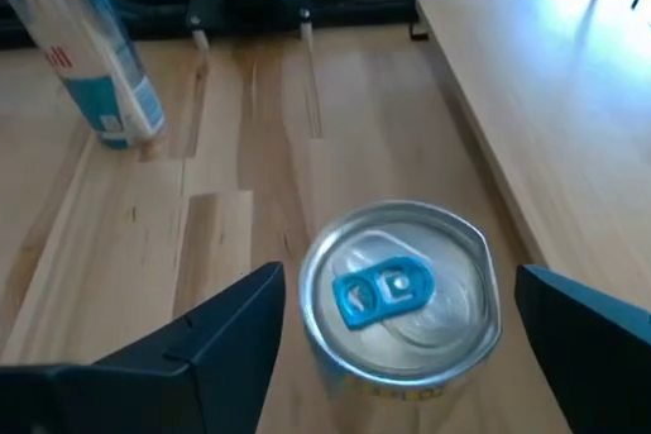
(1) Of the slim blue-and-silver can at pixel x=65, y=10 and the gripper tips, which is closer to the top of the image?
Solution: The slim blue-and-silver can at pixel x=65, y=10.
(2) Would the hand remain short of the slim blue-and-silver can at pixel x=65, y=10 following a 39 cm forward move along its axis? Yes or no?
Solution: No.
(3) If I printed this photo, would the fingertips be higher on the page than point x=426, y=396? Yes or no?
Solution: Yes.
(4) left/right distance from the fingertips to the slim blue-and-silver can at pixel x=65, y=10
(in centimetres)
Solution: 19.2 cm to the left.
